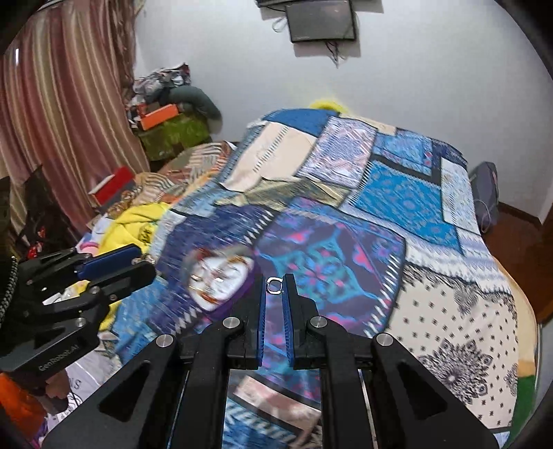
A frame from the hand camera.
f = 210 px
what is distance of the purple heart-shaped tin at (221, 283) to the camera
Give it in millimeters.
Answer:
247 mm
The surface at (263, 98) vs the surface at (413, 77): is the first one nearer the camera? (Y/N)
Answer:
N
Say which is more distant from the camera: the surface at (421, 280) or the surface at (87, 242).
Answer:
the surface at (87, 242)
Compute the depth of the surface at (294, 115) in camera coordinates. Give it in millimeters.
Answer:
657 mm
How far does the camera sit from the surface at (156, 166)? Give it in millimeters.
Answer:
1626 mm
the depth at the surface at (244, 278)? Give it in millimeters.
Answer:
239 mm
